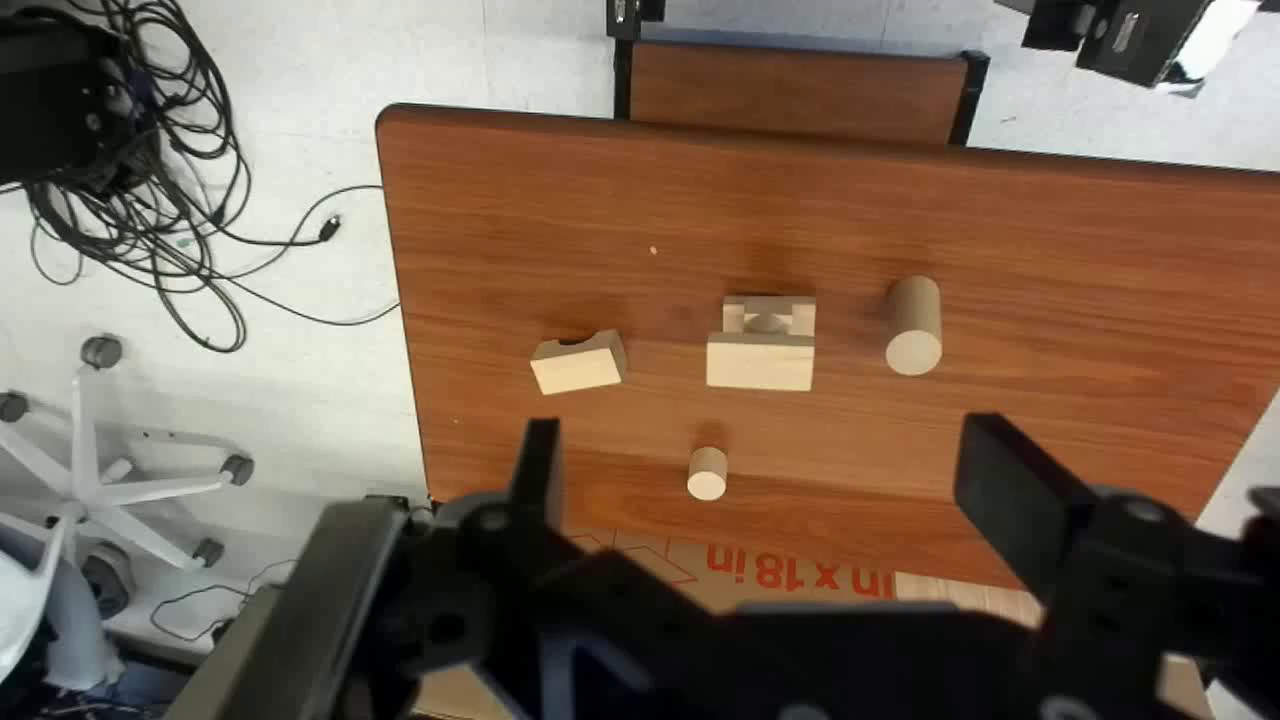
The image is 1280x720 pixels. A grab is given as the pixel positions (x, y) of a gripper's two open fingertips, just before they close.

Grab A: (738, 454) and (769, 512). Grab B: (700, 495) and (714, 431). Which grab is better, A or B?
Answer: B

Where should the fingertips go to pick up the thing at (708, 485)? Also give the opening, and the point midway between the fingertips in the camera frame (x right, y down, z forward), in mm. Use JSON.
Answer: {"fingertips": [[679, 459], [739, 469]], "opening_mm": 48, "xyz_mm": [54, 81, 581]}

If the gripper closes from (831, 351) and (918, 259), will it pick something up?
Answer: No

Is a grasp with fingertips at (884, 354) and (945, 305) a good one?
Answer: Yes

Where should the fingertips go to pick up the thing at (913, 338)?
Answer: [[870, 313], [949, 336]]

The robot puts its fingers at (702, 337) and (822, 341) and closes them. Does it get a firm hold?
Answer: Yes

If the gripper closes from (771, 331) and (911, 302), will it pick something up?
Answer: No

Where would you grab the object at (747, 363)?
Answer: [[696, 339], [828, 345]]

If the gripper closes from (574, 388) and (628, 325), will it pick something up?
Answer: Yes

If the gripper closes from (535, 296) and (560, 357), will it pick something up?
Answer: No

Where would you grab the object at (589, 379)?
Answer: [[544, 318], [601, 392]]

